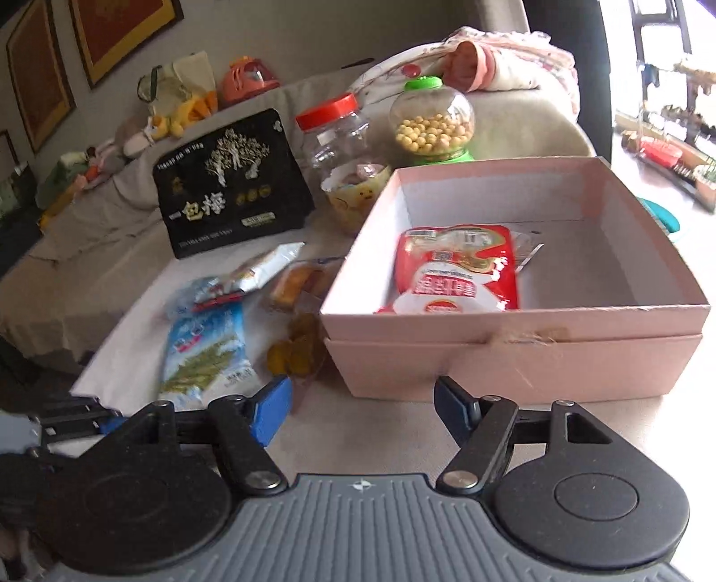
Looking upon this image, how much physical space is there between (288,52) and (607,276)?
1222 millimetres

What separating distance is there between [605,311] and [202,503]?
14.6 centimetres

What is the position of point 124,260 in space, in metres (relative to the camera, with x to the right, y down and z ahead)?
(-0.707, -0.124, 0.808)

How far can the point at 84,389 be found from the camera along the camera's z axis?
288 mm

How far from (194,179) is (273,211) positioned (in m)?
0.140

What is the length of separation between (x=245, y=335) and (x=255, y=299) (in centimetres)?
4.9

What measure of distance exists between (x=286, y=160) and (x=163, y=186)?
21.5 cm

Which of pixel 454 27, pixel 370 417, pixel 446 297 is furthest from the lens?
pixel 454 27

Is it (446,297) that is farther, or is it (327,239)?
(327,239)

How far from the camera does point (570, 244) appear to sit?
9.70 inches

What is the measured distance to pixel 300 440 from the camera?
189 millimetres

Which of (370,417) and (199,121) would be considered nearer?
(370,417)

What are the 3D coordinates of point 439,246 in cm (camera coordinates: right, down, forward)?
(6.1, -4.4, 25.7)

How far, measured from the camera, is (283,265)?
11.92 inches

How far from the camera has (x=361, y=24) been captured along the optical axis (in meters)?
0.840

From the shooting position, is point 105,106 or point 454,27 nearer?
point 454,27

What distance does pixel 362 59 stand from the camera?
2.997 feet

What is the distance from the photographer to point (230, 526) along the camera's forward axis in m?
0.044

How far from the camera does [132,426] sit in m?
0.066

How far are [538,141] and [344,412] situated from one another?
1.130 feet

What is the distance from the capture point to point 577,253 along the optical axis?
0.236 m

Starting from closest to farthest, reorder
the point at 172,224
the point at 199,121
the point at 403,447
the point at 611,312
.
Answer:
1. the point at 611,312
2. the point at 403,447
3. the point at 172,224
4. the point at 199,121

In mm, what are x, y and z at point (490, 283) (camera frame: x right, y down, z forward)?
(86, -12, 212)
